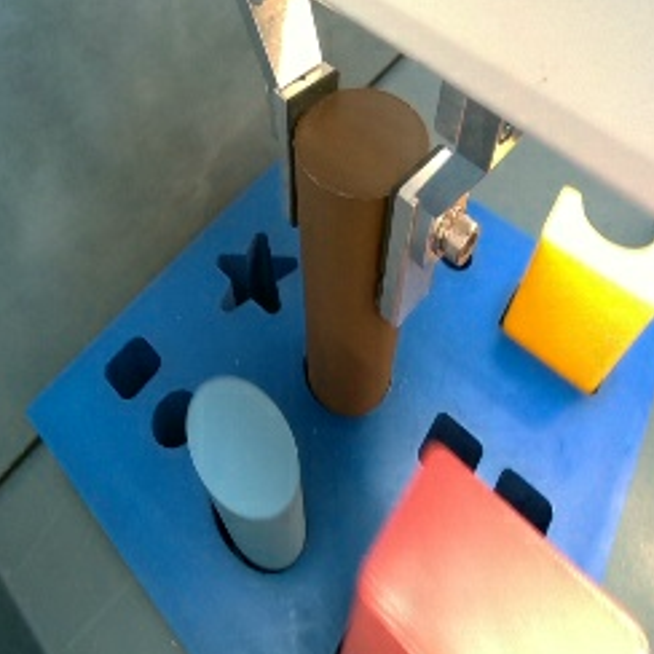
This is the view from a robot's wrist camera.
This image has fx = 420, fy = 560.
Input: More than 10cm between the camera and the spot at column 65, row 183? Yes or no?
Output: Yes.
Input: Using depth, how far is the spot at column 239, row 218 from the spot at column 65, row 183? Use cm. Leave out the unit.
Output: 10.2
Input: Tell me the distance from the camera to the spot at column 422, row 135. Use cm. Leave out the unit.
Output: 12.3
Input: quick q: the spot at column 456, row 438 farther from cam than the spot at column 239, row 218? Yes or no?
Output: No.
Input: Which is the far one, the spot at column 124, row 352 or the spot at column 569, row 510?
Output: spot at column 124, row 352
